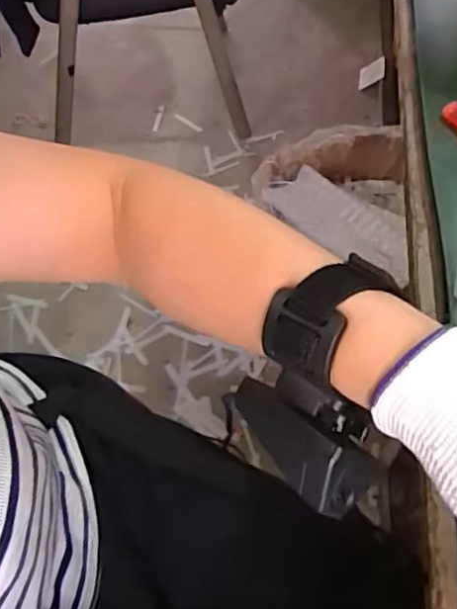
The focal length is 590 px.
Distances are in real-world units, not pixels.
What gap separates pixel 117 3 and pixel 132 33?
0.820 m

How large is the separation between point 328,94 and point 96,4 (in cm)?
75.4

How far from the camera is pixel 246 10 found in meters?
2.041

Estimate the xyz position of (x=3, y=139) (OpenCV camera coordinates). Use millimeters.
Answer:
(-113, -83, 284)

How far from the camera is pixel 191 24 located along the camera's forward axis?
6.738 feet

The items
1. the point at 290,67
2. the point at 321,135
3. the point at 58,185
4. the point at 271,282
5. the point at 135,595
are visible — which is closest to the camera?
the point at 271,282

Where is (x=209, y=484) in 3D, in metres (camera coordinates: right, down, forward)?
(-0.019, 0.171, 0.600)

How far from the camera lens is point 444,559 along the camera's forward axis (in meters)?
0.356

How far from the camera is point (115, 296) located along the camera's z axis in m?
1.407

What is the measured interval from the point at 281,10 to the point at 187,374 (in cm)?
140.9

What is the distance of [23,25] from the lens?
141.5 cm

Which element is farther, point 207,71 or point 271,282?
point 207,71

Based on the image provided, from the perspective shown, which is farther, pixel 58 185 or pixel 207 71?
pixel 207 71

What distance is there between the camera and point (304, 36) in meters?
1.877

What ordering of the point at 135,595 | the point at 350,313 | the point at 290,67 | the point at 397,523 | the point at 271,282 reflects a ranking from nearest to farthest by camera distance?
1. the point at 350,313
2. the point at 271,282
3. the point at 135,595
4. the point at 397,523
5. the point at 290,67

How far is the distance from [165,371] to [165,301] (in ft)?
3.351

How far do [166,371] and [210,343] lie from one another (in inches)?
4.40

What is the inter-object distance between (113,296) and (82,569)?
0.996 m

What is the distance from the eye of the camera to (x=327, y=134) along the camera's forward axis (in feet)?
4.229

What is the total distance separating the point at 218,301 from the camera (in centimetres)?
27.4

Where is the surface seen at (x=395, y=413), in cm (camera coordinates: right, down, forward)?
(5.9, 3.7, 21.4)

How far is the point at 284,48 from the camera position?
6.128 ft
